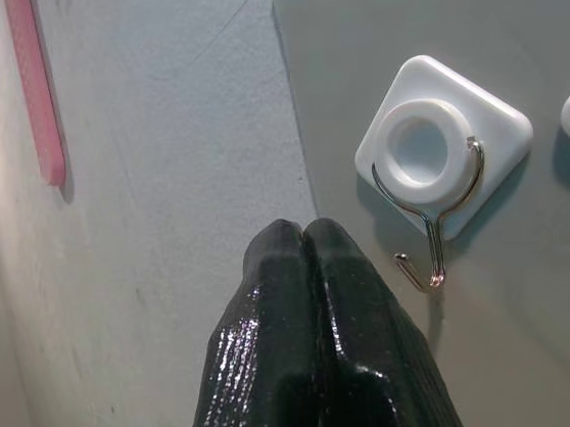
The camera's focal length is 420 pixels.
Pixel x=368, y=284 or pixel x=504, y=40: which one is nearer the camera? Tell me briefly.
Checking pixel x=368, y=284 against pixel x=504, y=40, the one with less depth is pixel x=368, y=284.
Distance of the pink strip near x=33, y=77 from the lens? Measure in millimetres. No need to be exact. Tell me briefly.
Looking through the camera, the pink strip near x=33, y=77 is about 422 millimetres away.
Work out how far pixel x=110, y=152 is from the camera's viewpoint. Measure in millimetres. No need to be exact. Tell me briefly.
The camera sees pixel x=110, y=152 at a depth of 333 millimetres.
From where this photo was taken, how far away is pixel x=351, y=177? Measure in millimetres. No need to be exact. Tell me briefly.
Along the camera's viewing axis, pixel x=351, y=177 is 150 millimetres out.
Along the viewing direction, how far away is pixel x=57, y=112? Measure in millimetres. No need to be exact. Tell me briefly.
The estimated depth of pixel x=57, y=112 from the camera is 417 millimetres.
